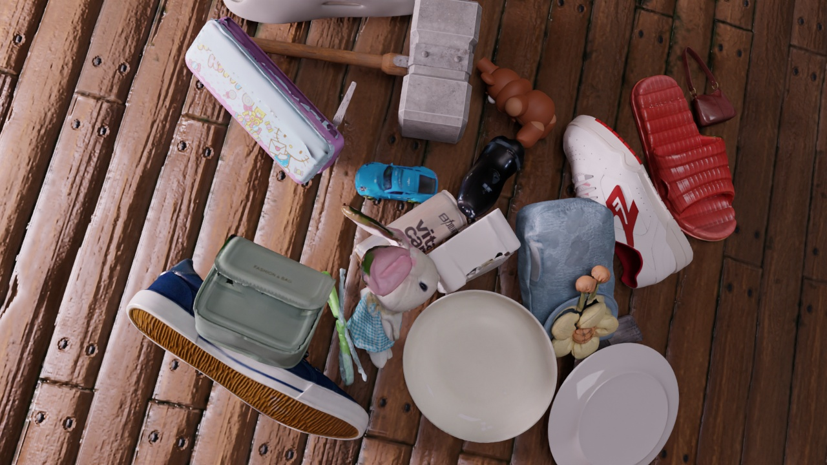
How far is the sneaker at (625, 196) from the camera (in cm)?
76.7
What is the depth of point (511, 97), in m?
0.746
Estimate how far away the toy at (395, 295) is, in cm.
66.0
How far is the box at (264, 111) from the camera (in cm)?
71.0
